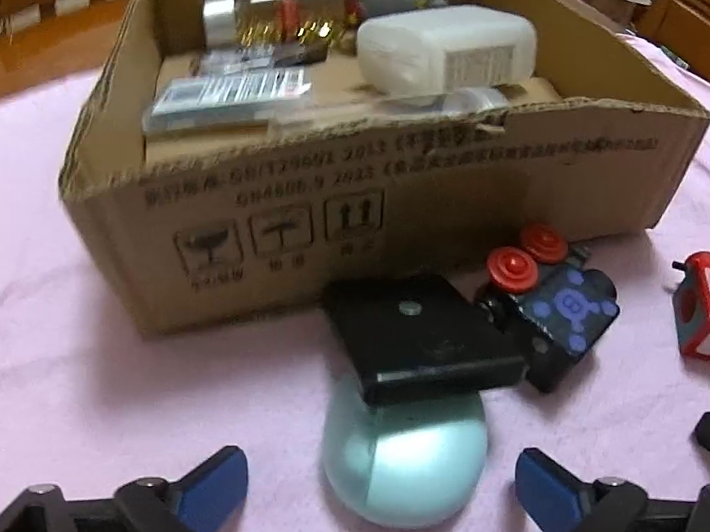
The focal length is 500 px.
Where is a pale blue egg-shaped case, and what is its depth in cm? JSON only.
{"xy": [407, 466], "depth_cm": 13.7}
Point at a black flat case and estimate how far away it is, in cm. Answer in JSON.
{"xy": [423, 339], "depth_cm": 15.1}
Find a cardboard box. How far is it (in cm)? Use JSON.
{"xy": [390, 209], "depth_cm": 16.1}
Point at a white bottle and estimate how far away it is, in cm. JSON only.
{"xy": [450, 52], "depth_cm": 21.1}
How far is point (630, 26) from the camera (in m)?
2.424
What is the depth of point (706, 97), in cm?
34.0
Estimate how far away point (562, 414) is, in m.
0.173
